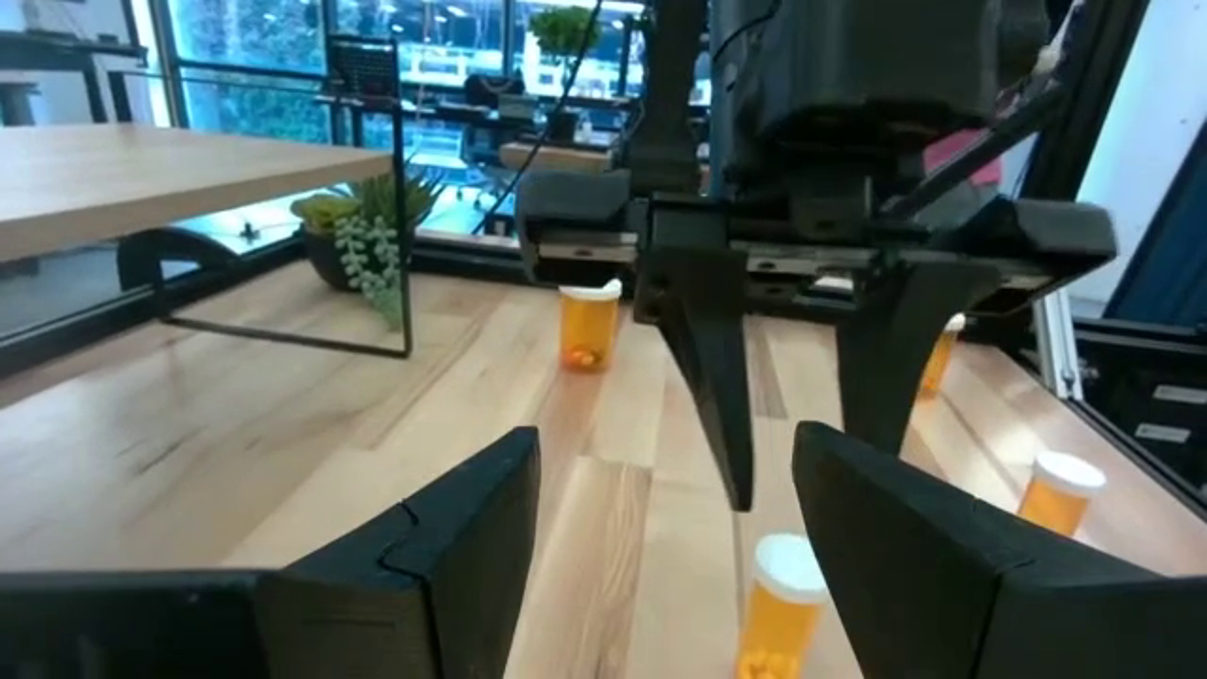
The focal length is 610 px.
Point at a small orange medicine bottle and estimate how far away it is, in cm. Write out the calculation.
Location: (781, 604)
Edges: (747, 602), (818, 614)
Span in pixels = √((818 - 747)² + (614 - 602)²) = 72 px
True span ≈ 2.3 cm
Distance = focal length · true span / span in pixels = 610 · 2.3 / 72 = 19.5 cm
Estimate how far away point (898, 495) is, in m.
0.075
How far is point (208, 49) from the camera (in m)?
3.609
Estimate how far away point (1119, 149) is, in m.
3.175
